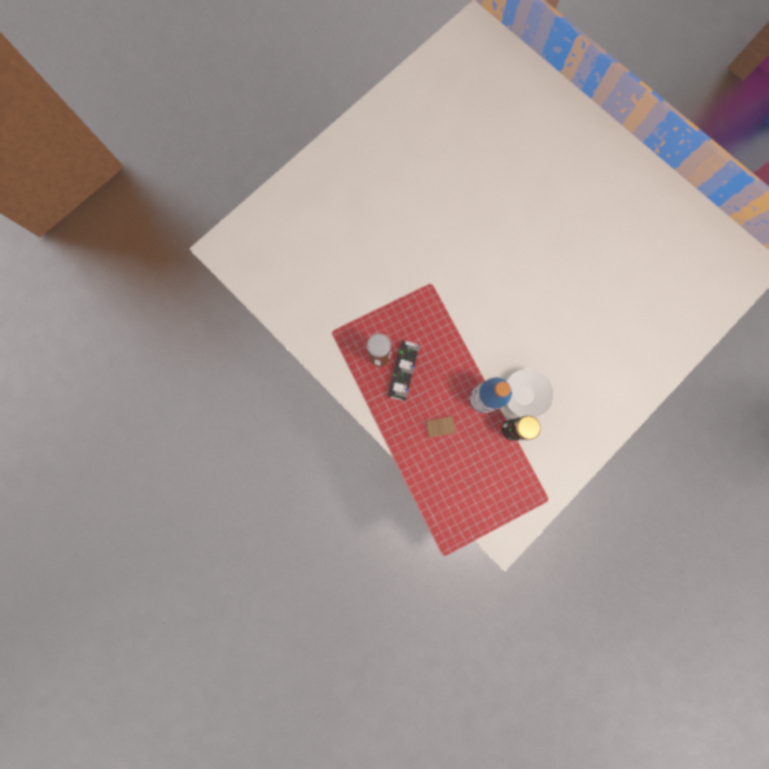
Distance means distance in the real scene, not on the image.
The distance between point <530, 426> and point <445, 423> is 8.1 inches.
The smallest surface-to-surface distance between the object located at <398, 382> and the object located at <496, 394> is 6.0 inches.
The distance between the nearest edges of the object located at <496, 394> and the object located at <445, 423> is 2.2 inches.
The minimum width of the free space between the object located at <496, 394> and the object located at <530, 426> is 1.6 inches.
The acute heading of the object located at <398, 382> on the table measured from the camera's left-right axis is 75 degrees.
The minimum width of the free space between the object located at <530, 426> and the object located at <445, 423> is 4.5 inches.
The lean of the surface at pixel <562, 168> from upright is 90 degrees.
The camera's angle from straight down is 8 degrees.
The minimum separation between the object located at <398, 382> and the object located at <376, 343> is 0.7 inches.
